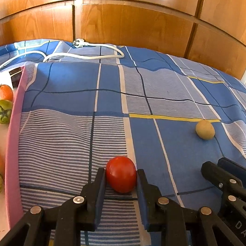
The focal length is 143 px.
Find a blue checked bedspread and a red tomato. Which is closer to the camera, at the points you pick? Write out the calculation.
Blue checked bedspread: pixel (167, 95), depth ≈ 22.9 cm
Red tomato: pixel (121, 177), depth ≈ 10.7 cm
Comparison: 10.7 < 22.9
Answer: red tomato
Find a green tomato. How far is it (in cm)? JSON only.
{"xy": [2, 111], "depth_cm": 12.5}
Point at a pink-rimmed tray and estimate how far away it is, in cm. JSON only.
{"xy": [13, 136], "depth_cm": 11.6}
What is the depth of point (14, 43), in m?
0.29
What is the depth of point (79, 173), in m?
0.12
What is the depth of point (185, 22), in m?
0.32
